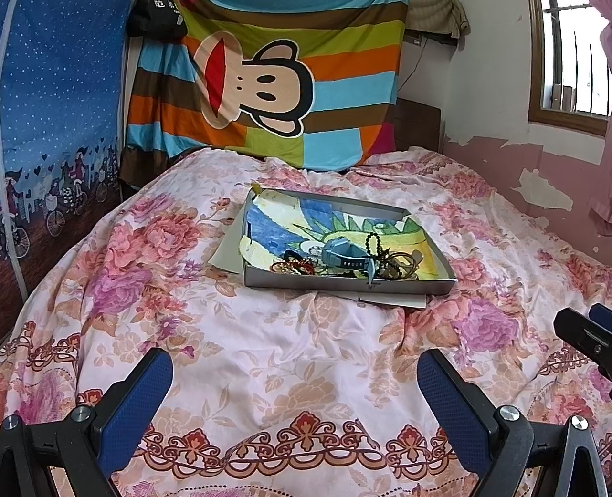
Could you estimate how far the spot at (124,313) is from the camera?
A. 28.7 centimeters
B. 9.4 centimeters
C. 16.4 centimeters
A.
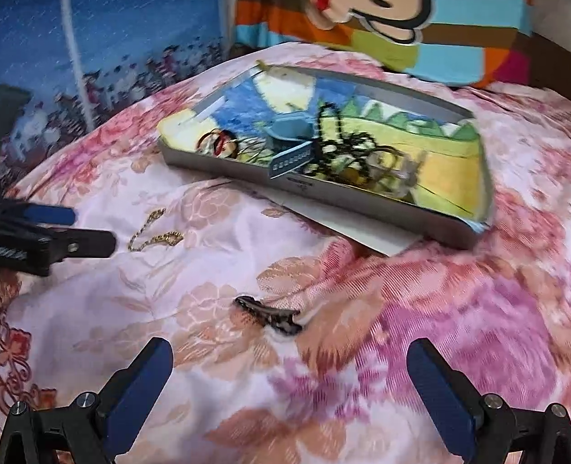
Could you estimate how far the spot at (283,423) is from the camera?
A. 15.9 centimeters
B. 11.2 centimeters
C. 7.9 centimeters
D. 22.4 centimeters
B.
